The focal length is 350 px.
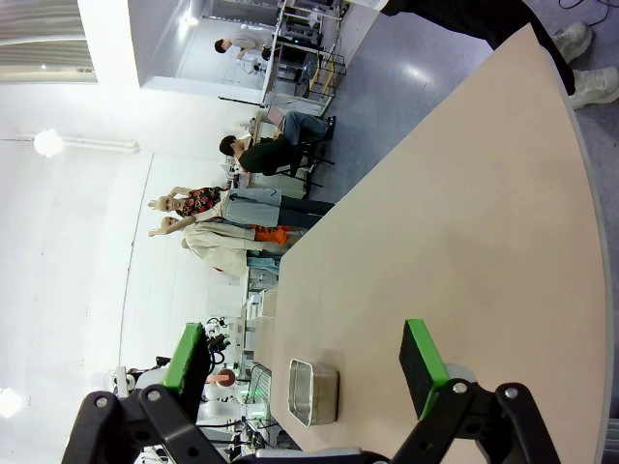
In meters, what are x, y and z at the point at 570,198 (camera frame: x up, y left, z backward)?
(0.031, -0.210, -0.230)

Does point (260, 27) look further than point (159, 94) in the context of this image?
Yes

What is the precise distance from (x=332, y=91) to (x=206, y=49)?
2187 mm

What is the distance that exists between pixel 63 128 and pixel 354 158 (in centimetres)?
453.2

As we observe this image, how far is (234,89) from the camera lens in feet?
14.092

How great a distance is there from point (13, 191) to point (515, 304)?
629.2 cm

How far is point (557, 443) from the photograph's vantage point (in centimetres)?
19.1

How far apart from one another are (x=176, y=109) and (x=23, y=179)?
9.486 ft

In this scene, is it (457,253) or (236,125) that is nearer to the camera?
(457,253)

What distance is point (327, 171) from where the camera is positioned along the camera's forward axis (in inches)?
148.28

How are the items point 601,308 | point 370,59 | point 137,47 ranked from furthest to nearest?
point 137,47
point 370,59
point 601,308

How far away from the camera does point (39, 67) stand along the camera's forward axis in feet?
11.564

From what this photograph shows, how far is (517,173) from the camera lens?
29.2cm

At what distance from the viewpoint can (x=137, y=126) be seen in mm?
4507

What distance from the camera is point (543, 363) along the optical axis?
231mm

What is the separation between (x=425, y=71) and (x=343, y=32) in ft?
8.270

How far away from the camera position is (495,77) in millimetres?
327

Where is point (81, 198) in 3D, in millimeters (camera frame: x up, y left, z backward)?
(590, 3504, -4549)

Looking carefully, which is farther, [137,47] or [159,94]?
[159,94]

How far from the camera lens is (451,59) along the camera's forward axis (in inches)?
66.66

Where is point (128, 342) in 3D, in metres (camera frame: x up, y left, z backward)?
(-1.472, 2.559, -4.302)

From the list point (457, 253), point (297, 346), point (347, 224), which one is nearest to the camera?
point (457, 253)

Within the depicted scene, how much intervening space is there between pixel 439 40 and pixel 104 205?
4867 mm
